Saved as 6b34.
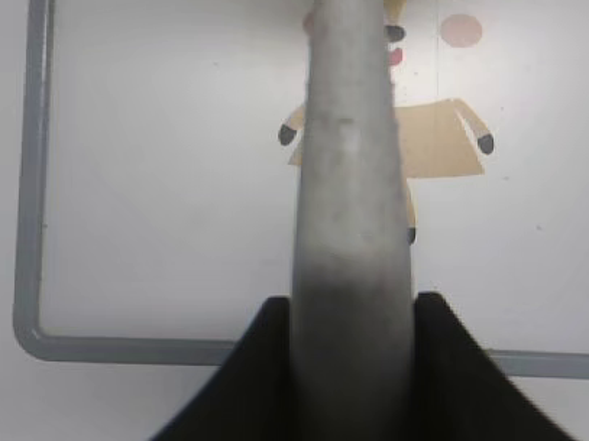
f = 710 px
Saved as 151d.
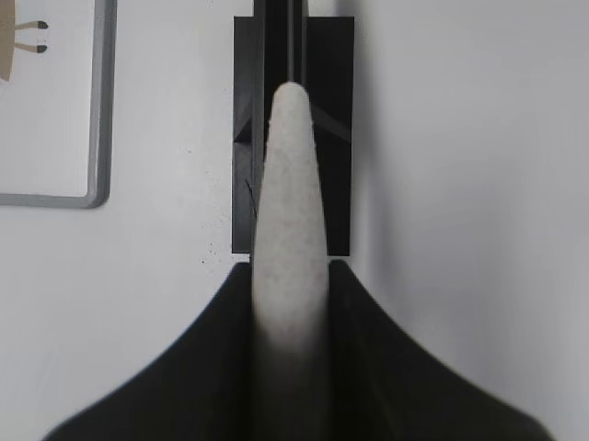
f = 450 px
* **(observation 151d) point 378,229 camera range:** 30.1 cm
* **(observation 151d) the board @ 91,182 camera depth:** 30.3 cm
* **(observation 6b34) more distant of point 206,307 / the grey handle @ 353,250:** point 206,307
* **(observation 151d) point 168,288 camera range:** 31.0 cm
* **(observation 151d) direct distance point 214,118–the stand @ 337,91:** 8.4 cm
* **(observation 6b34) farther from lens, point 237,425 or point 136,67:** point 136,67
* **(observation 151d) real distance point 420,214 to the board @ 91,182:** 22.0 cm
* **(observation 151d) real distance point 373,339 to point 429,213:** 23.1 cm
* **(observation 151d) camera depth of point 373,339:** 8.1 cm
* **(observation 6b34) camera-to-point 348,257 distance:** 9.9 cm
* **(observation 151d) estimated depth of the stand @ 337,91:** 29.4 cm
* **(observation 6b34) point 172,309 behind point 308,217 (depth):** 12.8 cm
